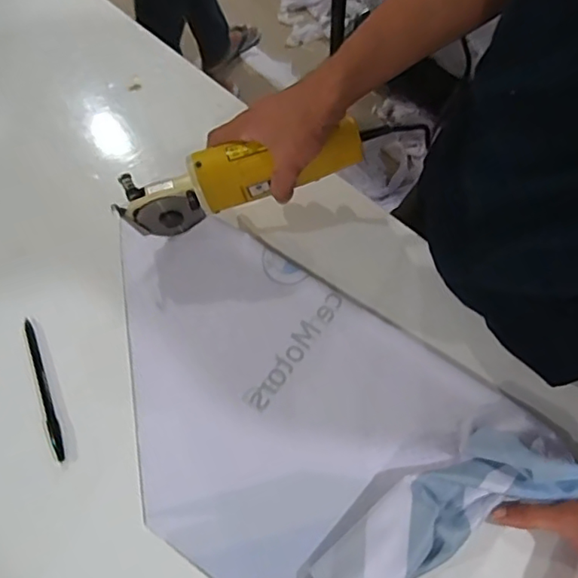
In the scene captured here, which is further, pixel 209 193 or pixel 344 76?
pixel 209 193

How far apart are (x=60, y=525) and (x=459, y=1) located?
0.544 m

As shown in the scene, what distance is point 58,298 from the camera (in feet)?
1.919

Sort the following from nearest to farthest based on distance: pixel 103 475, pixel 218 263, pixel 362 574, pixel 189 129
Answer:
pixel 362 574, pixel 103 475, pixel 218 263, pixel 189 129

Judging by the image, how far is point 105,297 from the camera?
0.582 meters

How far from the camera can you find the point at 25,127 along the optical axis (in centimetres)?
68.9

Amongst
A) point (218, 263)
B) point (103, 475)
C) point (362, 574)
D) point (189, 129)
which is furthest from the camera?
point (189, 129)

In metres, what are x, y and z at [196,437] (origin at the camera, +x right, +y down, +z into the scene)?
(-0.081, 0.136, 0.516)

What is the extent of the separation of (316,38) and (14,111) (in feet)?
4.365

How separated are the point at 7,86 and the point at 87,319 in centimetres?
34.6

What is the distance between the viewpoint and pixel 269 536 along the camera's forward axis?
47.8cm

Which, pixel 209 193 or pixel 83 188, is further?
pixel 83 188

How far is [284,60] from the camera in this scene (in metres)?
1.810

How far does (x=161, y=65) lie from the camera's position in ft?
2.383

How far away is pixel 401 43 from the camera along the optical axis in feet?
1.532

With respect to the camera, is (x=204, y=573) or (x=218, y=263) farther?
(x=218, y=263)

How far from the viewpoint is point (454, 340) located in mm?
550

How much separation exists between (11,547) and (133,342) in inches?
7.74

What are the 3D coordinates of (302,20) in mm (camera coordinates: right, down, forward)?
(55, -864, 1852)

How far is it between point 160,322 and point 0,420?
0.163 m

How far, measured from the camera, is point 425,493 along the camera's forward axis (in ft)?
1.518

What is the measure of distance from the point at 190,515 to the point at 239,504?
4.2cm

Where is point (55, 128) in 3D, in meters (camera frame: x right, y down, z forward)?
(-0.267, -0.185, 0.690)
